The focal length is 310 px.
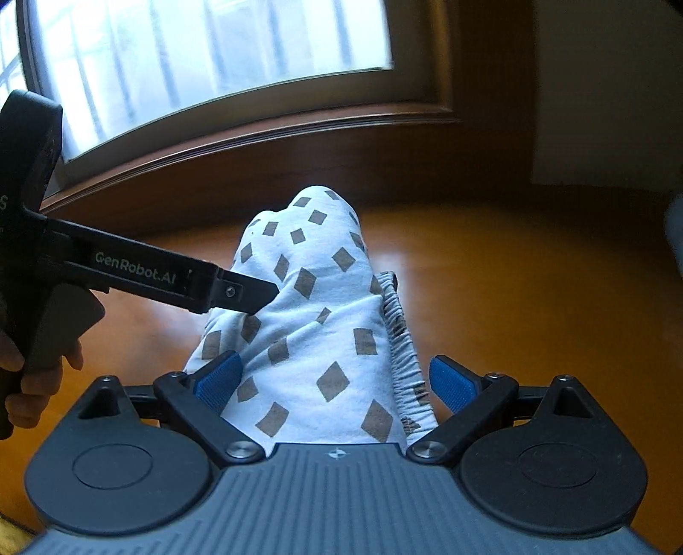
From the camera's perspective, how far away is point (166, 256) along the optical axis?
13.1cm

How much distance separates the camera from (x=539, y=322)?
0.178 meters

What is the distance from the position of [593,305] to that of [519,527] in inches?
8.35

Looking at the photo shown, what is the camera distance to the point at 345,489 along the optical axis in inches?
1.85

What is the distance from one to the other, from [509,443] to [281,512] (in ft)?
0.153

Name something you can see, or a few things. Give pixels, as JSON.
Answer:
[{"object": "window", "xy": [213, 64]}]

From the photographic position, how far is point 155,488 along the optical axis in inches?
1.58

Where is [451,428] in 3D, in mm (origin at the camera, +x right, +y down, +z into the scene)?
(26, 33, 65)

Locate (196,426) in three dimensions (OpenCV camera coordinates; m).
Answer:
(-0.033, 0.033, 0.064)

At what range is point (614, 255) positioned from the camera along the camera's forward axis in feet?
0.678

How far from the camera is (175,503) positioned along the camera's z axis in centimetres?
3.8

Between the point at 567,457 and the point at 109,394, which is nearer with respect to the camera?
the point at 567,457

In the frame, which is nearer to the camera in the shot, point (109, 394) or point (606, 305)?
point (109, 394)

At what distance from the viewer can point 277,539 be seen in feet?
0.114

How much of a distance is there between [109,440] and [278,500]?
3.9 cm

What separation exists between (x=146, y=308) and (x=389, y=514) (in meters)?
0.259

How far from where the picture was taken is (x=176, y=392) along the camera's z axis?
0.077 metres

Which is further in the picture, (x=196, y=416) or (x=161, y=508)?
(x=196, y=416)
